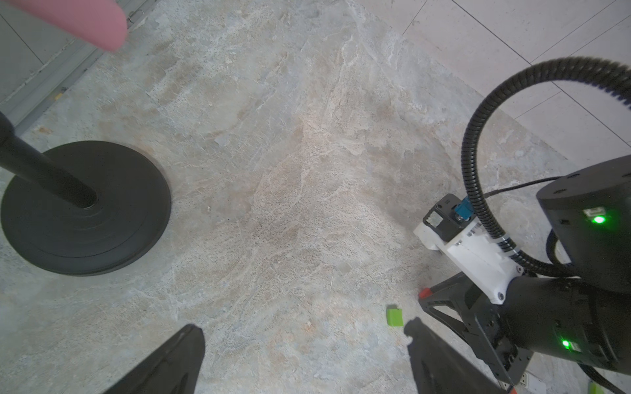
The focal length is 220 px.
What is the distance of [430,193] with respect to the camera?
329 millimetres

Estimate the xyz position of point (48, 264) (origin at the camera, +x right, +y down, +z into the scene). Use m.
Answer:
(-0.194, 0.040, 0.165)

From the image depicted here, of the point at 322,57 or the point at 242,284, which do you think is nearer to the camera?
the point at 242,284

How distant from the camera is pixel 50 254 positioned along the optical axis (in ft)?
0.54

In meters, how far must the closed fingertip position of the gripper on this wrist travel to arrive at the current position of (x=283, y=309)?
0.14

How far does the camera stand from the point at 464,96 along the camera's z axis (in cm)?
42.5

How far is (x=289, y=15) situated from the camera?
1.080 feet

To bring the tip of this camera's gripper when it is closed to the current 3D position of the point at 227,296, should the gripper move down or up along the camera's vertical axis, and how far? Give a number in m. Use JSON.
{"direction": "down", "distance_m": 0.029}

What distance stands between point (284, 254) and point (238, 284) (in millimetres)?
52

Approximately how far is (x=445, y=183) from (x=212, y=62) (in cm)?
36.6

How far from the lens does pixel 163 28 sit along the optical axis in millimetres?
260

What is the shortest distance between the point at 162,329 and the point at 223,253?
7.3 centimetres

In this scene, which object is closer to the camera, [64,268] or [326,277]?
[64,268]

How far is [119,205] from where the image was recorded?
186mm

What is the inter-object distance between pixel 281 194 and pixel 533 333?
0.25 m

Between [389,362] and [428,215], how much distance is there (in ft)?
0.51

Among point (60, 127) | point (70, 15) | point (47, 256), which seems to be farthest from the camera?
point (60, 127)

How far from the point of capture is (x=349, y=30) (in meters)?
0.37

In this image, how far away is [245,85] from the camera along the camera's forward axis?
0.901 feet

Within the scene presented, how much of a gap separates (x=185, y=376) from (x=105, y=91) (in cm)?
26.9

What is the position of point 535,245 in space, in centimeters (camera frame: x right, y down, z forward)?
(39.7, 6.2, 38.0)

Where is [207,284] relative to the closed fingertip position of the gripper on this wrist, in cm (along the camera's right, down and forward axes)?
(-9.2, 1.7, 11.0)

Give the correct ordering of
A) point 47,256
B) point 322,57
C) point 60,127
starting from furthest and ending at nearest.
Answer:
1. point 322,57
2. point 60,127
3. point 47,256

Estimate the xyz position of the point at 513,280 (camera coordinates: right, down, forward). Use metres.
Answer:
(0.187, 0.062, 0.198)

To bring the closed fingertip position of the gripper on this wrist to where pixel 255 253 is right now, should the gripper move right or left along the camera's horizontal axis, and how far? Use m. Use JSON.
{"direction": "left", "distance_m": 0.053}

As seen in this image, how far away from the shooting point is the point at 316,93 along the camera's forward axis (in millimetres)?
308

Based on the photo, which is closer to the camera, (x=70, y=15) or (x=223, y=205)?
(x=70, y=15)
